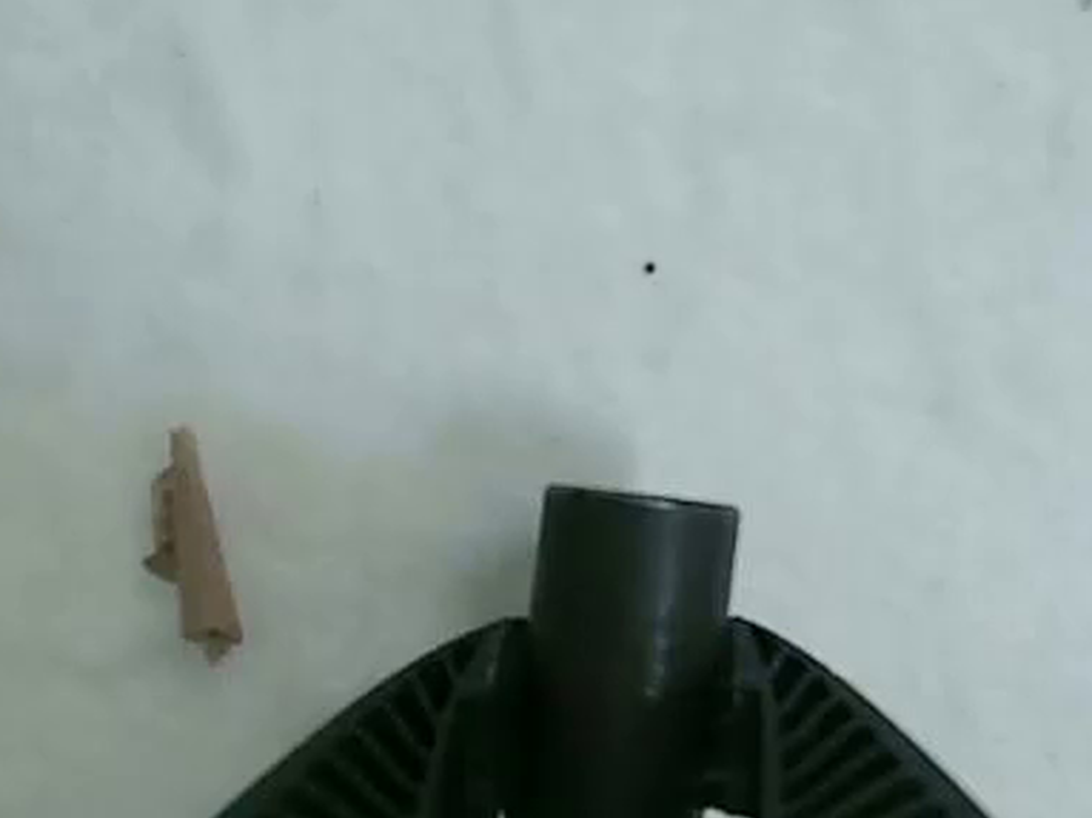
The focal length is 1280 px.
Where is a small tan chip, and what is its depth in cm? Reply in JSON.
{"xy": [198, 548], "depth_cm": 12.5}
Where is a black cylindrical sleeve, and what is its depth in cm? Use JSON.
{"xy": [634, 568], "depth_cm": 11.3}
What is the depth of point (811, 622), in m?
0.133
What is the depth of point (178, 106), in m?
0.121
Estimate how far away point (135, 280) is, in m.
0.123
